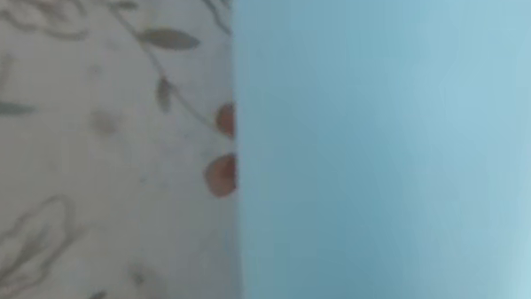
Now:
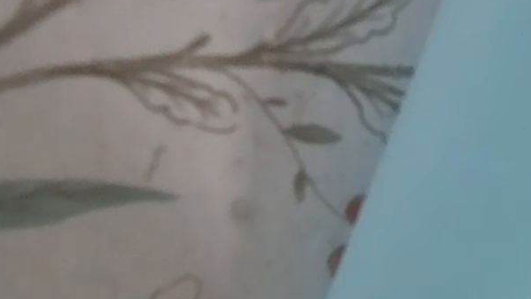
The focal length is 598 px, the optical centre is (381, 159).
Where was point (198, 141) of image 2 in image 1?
[47, 48]
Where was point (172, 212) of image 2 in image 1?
[29, 126]
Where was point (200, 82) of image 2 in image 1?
out of view
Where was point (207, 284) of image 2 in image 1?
[78, 205]
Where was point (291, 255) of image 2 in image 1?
[164, 171]
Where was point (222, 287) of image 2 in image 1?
[94, 209]
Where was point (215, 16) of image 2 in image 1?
out of view
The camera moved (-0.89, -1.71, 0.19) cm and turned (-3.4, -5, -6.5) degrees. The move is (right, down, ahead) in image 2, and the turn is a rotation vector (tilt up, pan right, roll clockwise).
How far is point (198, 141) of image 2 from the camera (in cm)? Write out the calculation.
Same point in image 1: (47, 48)
Lens distortion: small, but non-square pixels can throw off triangulation
Estimated depth ≈ 6.5 cm
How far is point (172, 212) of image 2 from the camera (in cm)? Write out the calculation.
Same point in image 1: (29, 126)
Lens distortion: small
Corrected for the turn = (29, 126) rotated by (3.4, 5, 6.5) degrees = (101, 57)
Disparity in y = 57 − 212 = -155 px
Pixels from centre = 57 − 159 = -102 px
Depth = (focal length × move down − pixels from centre × move ahead) / disparity = (598 × (-1.71) − (-102) × 0.19) / (-155) = (-1022.58 − (-19.38)) / (-155) = -1003.2 / (-155) = 6.5 cm
